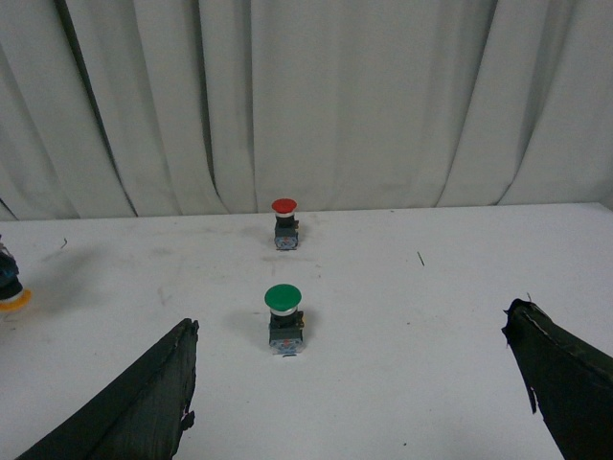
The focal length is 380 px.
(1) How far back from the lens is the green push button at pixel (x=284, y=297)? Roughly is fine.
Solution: 15 inches
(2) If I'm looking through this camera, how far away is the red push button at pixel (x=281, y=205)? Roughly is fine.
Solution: 23 inches
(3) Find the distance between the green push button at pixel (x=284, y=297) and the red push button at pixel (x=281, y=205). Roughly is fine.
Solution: 8 inches
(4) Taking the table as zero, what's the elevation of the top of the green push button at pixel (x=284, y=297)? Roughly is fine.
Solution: 3 inches
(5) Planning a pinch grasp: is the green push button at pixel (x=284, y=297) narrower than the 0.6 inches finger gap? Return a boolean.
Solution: False
